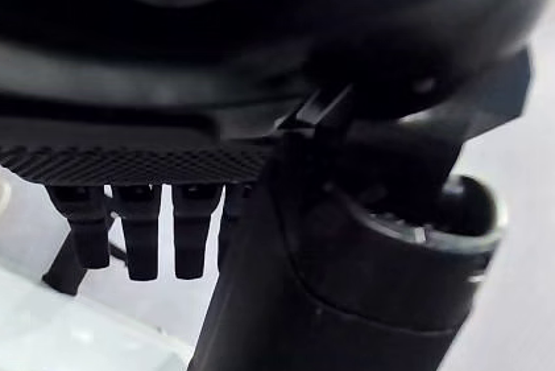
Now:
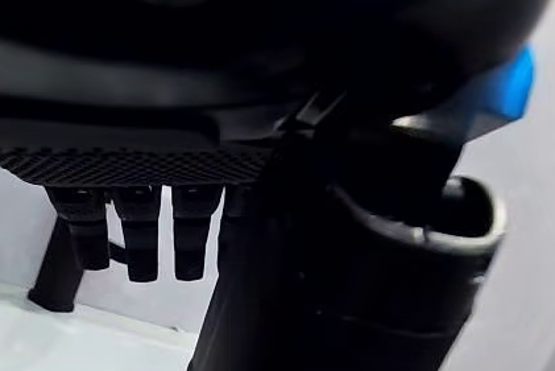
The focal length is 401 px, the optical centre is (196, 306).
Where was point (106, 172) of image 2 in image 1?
on the gripper
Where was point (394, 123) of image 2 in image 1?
on the gripper
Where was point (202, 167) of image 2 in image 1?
on the gripper
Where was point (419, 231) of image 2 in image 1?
on the gripper
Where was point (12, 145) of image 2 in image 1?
on the gripper
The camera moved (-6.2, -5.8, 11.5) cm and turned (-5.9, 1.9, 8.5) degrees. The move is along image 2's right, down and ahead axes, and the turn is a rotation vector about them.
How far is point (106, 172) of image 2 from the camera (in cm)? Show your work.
Match in image 1: it moves with the camera, so can't triangulate
Estimated depth: about 8.1 cm
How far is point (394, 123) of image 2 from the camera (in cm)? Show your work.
Match in image 1: it moves with the camera, so can't triangulate
Estimated depth: about 5.1 cm
